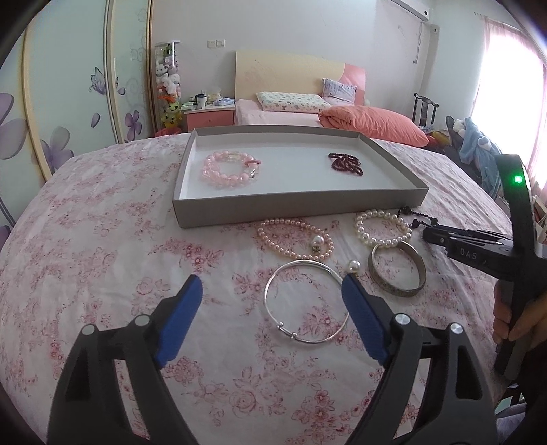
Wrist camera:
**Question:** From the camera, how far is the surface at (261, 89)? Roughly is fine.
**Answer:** 1816 millimeters.

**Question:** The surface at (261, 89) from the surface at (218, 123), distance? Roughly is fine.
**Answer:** 580 millimeters.

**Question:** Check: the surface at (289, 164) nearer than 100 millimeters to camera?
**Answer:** No.

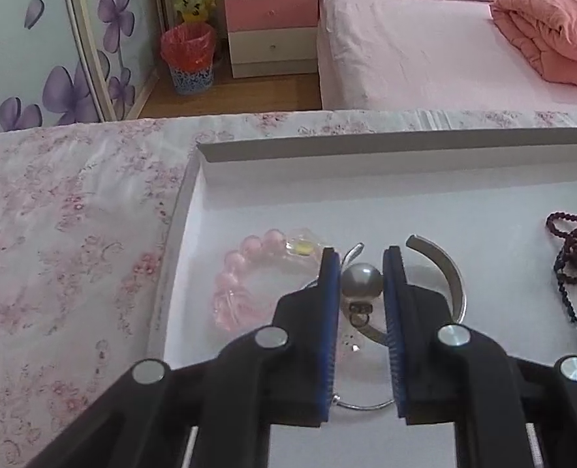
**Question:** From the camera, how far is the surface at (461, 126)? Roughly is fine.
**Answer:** 301 millimeters.

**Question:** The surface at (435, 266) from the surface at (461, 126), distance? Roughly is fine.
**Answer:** 153 millimeters.

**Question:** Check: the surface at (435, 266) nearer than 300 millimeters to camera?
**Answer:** Yes.

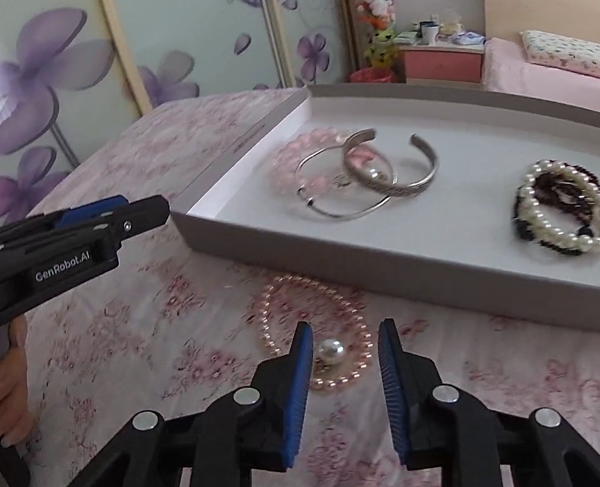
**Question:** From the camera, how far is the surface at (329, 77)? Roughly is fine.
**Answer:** 1837 millimeters.

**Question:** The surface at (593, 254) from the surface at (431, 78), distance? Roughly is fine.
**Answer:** 1836 millimeters.

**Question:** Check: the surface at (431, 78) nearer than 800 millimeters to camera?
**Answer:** No.

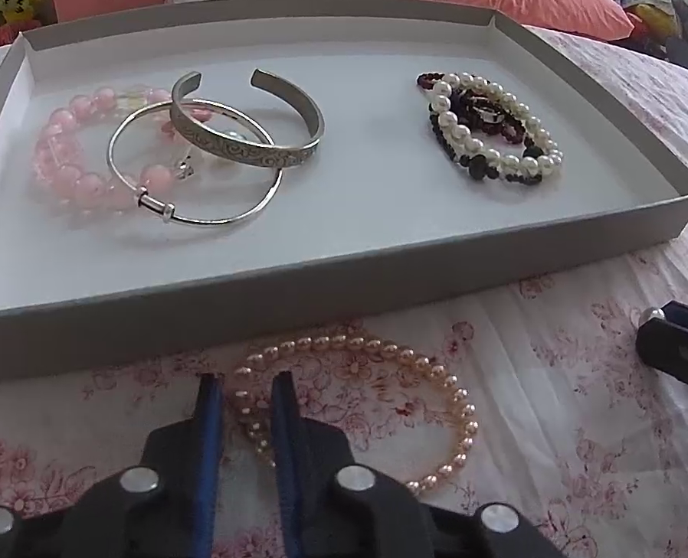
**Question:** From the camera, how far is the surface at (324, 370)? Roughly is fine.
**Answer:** 136 millimeters.

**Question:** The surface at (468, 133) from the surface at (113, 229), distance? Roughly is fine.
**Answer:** 163 millimeters.

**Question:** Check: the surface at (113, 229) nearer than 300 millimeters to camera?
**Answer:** Yes.

